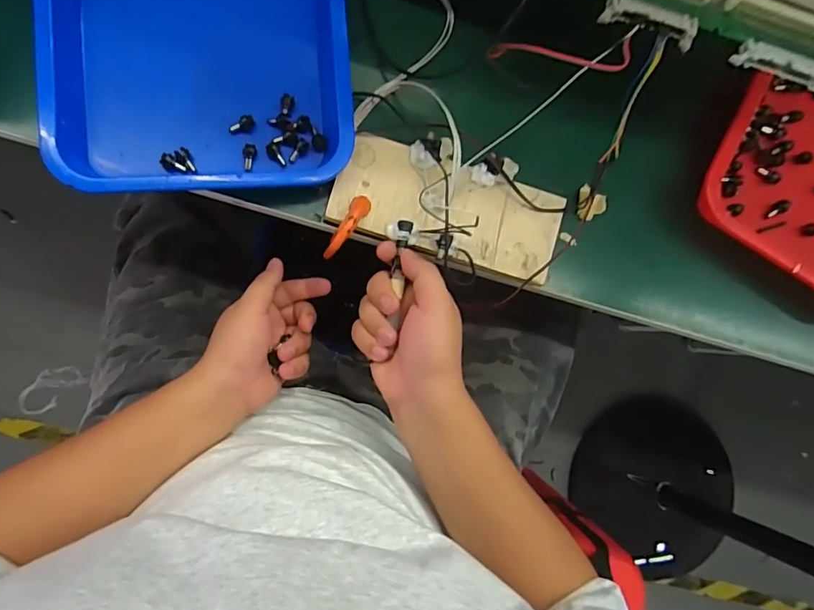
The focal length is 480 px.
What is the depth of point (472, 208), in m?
0.386
